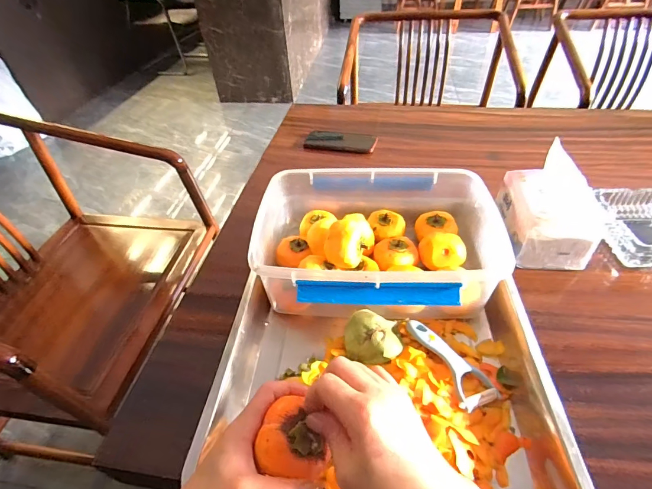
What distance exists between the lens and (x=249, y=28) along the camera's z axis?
7.859ft

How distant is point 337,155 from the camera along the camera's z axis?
80.4 centimetres

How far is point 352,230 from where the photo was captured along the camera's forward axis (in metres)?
0.434

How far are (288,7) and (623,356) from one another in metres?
2.711

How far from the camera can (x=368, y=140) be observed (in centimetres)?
84.1

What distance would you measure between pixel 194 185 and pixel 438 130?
664 millimetres

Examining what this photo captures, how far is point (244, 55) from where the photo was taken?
99.98 inches

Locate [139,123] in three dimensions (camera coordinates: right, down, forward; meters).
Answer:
(-1.325, -0.860, 2.550)

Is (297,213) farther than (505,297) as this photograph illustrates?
Yes

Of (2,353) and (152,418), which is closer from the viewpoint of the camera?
(152,418)

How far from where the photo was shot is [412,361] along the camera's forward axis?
1.312 ft

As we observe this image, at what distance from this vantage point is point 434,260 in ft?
1.620

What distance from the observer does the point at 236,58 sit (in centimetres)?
257.0

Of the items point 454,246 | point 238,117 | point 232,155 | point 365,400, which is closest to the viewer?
point 365,400

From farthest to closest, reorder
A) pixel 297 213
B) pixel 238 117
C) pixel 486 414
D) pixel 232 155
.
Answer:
pixel 238 117
pixel 232 155
pixel 297 213
pixel 486 414

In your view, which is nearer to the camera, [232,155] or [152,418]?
[152,418]

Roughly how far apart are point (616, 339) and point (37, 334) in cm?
116.1

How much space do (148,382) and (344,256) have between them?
0.274 metres

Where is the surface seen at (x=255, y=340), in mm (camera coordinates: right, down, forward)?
(-87, 118, 443)

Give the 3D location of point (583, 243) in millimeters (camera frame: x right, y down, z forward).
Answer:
(355, -1, 492)

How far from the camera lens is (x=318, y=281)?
0.414 metres

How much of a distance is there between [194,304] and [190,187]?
57.7cm

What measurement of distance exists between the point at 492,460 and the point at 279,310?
28.6 centimetres
